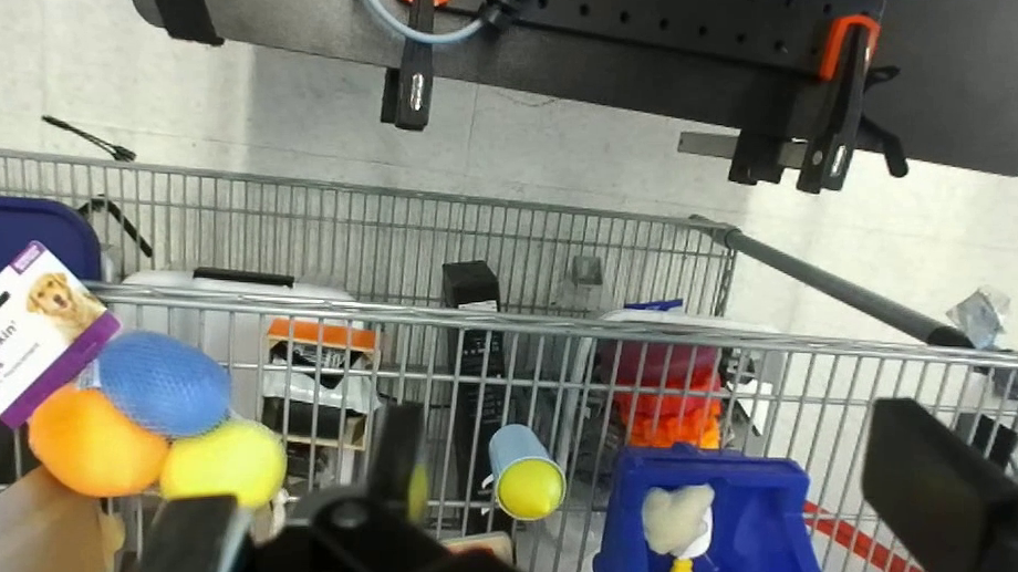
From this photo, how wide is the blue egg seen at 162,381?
Just about 2.3 in.
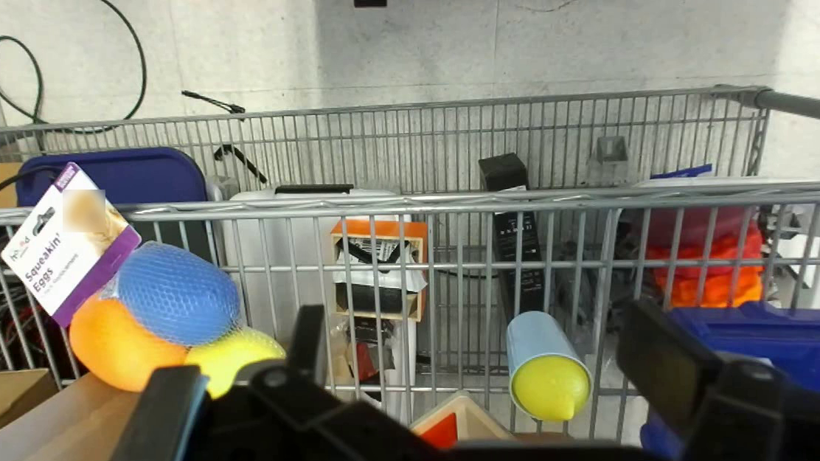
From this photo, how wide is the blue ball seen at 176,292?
Just about 2.3 in.
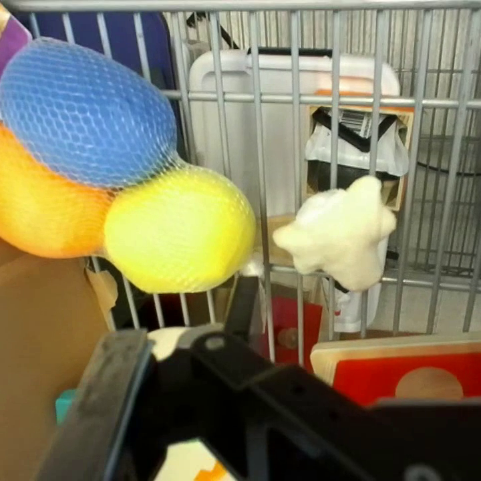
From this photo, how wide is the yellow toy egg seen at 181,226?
Just about 3.0 in.
